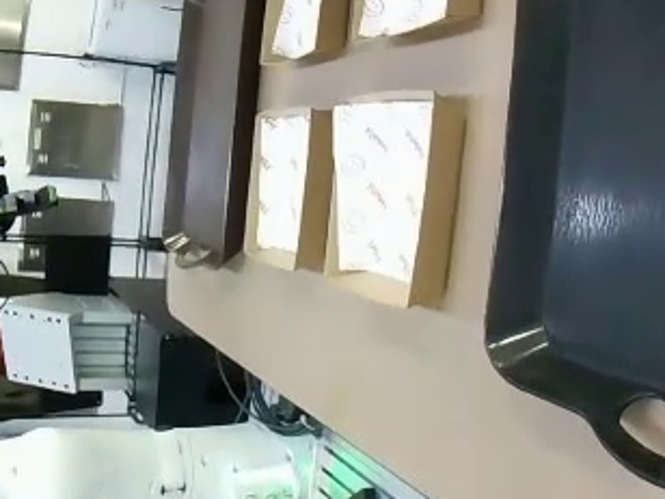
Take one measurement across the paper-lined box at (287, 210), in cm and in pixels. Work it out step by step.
Physical size ≈ 14.3 cm
Edges: (283, 266), (297, 111)
Size in the image = √((297 - 283)² + (266 - 111)²) = 156 px
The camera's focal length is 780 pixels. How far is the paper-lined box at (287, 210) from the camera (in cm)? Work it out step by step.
Depth = focal length · physical size / size in the image = 780 · 14.3 / 156 = 71.5 cm
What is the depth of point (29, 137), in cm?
389.9
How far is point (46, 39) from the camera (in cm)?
380.8
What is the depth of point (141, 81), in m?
4.117
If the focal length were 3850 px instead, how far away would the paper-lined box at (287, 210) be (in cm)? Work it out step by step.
Depth = focal length · physical size / size in the image = 3850 · 14.3 / 156 = 352.9 cm
